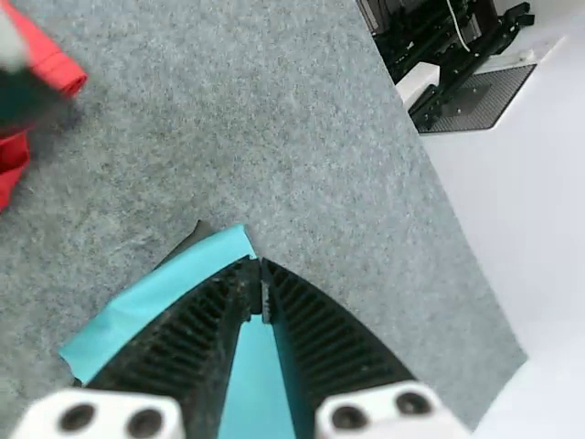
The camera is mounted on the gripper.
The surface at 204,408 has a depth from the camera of nine centimetres.
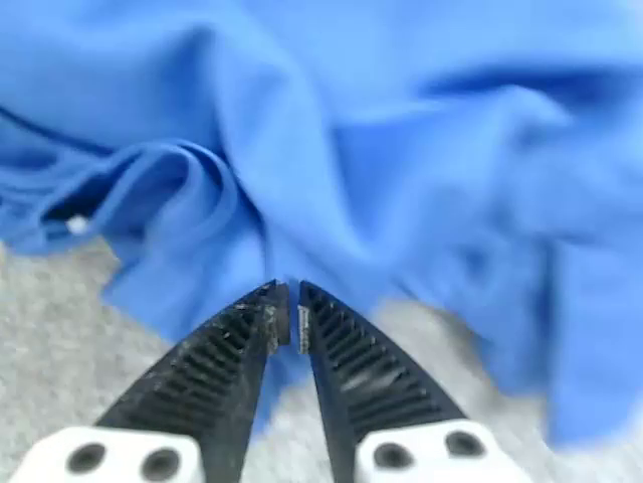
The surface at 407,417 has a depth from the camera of eight centimetres.
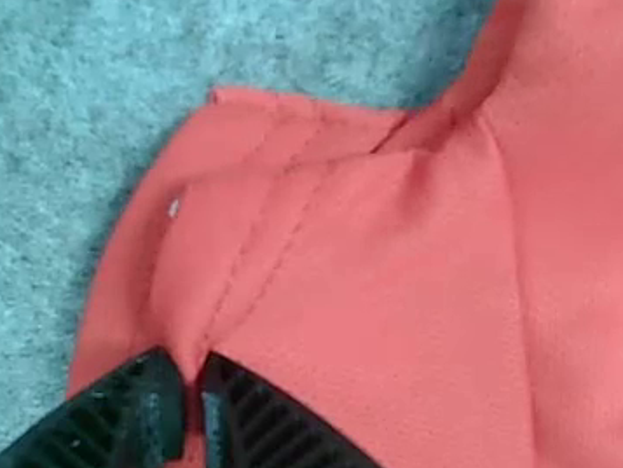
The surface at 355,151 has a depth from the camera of thirteen centimetres.
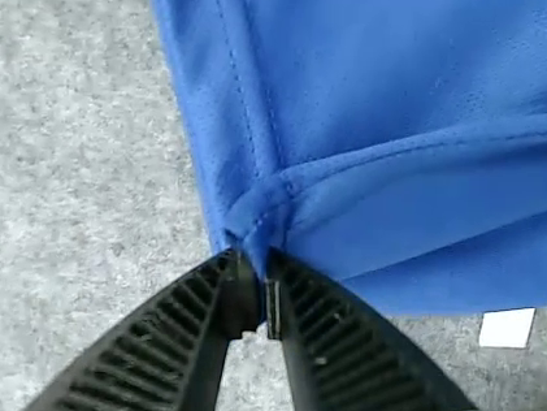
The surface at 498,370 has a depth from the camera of eighteen centimetres.
